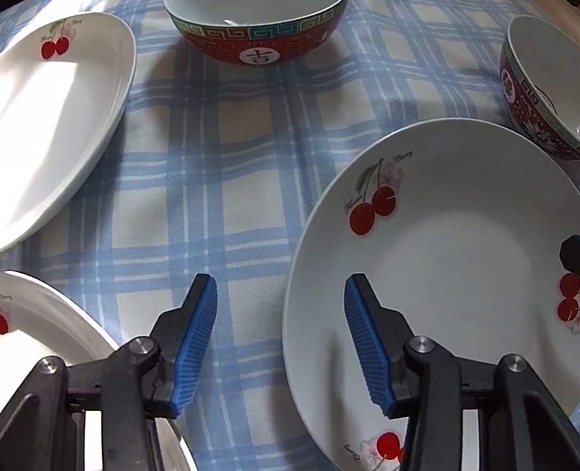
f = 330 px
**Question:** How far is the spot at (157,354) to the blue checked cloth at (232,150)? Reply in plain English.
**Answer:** The straight-line distance between the spot at (157,354) and the blue checked cloth at (232,150) is 11.4cm.

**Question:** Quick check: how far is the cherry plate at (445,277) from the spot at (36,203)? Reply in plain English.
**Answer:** From the cherry plate at (445,277) to the spot at (36,203) it is 22.8cm.

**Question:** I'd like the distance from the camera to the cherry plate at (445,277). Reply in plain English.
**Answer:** The cherry plate at (445,277) sits 15.4cm from the camera.

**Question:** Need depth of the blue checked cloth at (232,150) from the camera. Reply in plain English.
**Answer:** The blue checked cloth at (232,150) has a depth from the camera of 16.3cm.

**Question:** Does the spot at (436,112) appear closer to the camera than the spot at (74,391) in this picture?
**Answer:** No

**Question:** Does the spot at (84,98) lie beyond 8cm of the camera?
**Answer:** Yes

